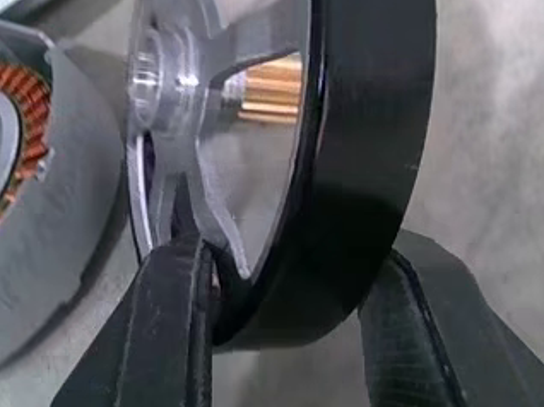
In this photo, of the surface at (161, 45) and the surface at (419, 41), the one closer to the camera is the surface at (419, 41).
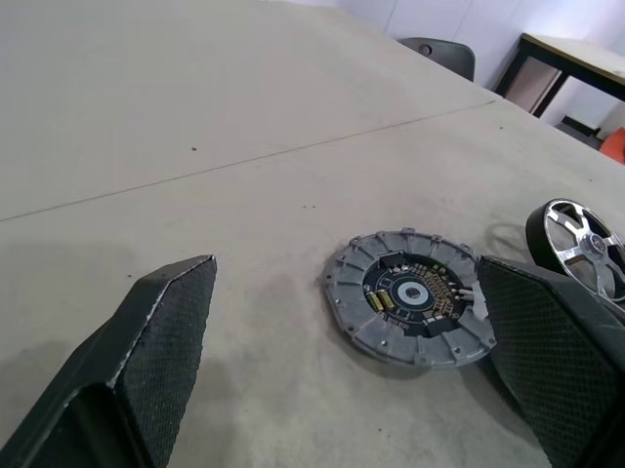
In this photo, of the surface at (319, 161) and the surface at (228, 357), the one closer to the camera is the surface at (228, 357).
